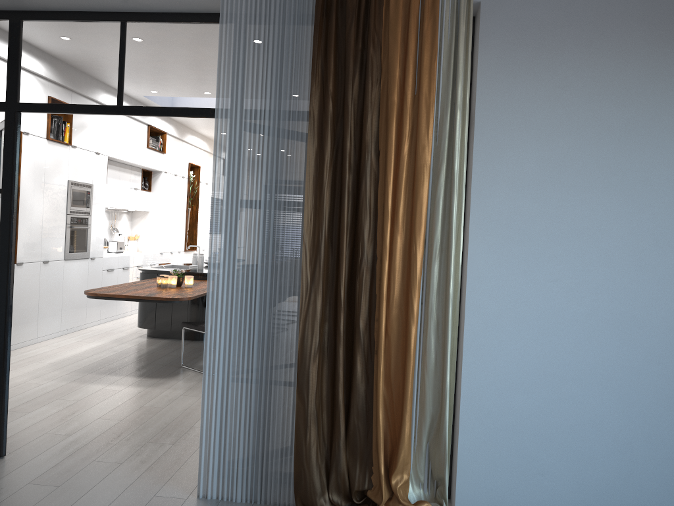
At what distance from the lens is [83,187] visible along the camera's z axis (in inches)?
302

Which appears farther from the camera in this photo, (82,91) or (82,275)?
(82,275)

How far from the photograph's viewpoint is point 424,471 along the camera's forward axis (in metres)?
3.02

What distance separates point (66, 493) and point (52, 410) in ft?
5.04

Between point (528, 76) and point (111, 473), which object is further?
point (111, 473)

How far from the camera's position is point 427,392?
9.80ft

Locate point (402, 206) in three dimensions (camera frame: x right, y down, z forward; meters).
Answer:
(0.34, -0.16, 2.99)

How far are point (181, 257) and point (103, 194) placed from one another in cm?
335

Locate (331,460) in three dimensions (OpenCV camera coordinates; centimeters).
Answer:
(-3, 112, 293)

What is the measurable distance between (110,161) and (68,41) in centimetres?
559

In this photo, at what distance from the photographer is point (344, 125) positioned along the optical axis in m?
2.96

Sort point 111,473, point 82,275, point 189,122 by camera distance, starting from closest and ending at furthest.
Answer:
point 111,473
point 82,275
point 189,122

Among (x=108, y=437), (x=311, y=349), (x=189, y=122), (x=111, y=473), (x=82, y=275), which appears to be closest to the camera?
(x=311, y=349)

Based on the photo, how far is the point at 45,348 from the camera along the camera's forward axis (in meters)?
6.55

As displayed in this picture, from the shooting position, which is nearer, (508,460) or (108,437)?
(508,460)

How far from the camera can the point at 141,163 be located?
9394 millimetres

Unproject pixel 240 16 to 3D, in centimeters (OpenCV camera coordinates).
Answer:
(-52, -119, 314)

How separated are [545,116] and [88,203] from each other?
21.3 ft

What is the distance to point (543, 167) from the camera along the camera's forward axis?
3.02m

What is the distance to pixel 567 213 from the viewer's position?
3.00 m

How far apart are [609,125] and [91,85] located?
9.60ft

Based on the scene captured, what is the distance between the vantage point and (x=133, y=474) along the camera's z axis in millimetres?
3400

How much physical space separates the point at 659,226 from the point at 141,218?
895cm
